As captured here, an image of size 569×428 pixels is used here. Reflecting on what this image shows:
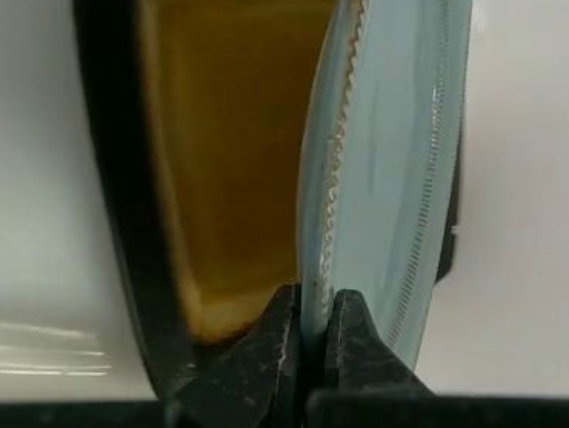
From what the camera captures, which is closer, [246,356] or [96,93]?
[246,356]

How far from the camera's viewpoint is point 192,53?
9.15 inches

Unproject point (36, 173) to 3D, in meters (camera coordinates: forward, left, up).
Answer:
(0.228, 0.089, 0.015)

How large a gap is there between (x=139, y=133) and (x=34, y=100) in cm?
3.6

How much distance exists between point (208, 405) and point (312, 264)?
45 mm

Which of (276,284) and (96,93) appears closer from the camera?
(96,93)

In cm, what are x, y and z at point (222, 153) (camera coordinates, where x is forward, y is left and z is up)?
(24.7, 2.4, 2.4)

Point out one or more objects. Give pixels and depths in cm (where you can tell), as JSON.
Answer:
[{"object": "square plate", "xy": [228, 136], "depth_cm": 24.7}, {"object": "teal plate", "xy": [389, 90]}]

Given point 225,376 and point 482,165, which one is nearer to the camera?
point 225,376

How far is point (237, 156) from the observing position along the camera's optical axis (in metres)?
0.250

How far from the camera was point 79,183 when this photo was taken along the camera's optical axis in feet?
0.778

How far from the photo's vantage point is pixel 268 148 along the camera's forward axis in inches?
10.02

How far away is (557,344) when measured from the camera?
30.6cm

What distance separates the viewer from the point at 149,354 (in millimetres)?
248

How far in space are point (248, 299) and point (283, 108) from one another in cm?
8.2

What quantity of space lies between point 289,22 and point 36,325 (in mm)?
152

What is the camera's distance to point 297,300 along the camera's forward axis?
128 millimetres

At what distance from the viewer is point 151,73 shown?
228mm
